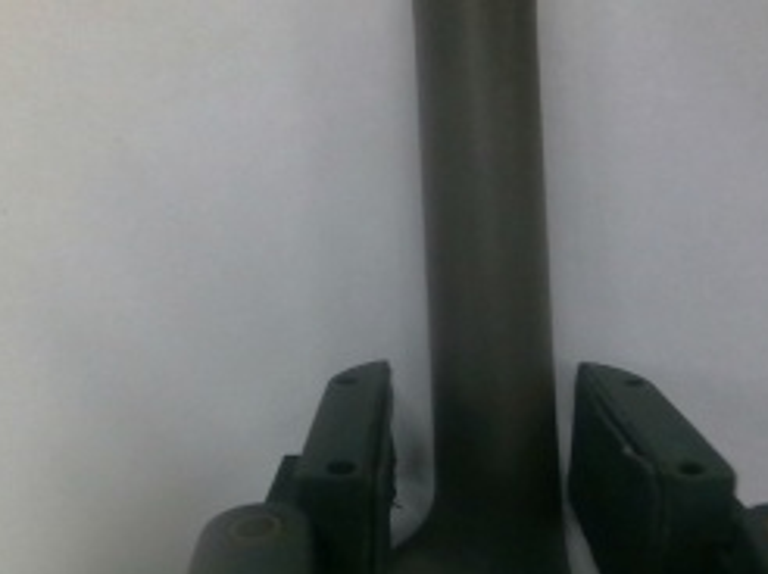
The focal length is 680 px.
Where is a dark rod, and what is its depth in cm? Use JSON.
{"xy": [476, 63], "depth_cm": 8.6}
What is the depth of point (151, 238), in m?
0.123
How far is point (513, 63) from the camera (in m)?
0.087
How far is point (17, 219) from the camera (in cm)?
12.7
